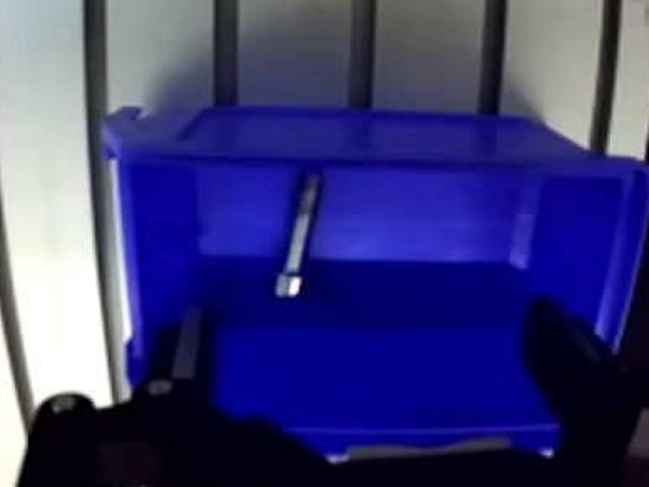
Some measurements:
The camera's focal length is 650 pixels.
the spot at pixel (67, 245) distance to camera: 9.9 in
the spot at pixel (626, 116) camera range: 9.5 in
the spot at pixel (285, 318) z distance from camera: 9.8 in
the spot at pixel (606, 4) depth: 9.0 in
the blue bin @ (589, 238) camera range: 8.0 in
